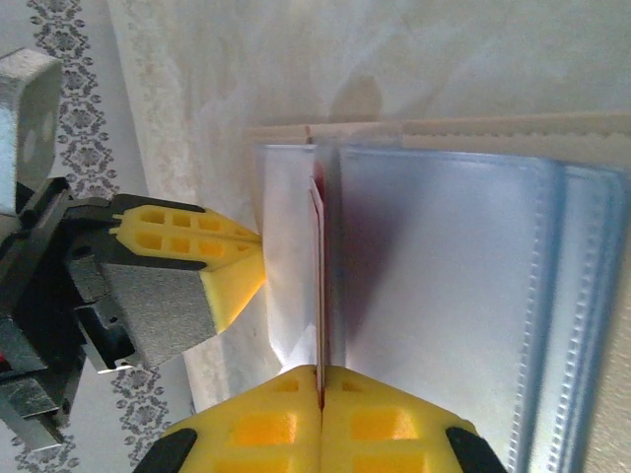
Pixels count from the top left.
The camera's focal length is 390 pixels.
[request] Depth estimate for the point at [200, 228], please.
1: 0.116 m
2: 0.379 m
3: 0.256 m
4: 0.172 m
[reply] 4
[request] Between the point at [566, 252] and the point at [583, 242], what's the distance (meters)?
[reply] 0.003 m
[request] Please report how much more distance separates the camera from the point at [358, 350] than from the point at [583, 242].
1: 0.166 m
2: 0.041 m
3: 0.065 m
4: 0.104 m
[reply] 3
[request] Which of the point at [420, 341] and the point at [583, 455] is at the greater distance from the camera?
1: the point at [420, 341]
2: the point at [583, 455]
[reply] 1
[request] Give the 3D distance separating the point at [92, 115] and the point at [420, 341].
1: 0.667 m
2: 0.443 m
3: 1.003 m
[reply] 1
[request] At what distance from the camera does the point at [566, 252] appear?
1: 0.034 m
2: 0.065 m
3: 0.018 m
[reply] 2
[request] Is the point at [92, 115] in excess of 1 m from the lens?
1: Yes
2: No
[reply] 2
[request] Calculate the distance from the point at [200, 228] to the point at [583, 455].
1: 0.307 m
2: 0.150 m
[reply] 2
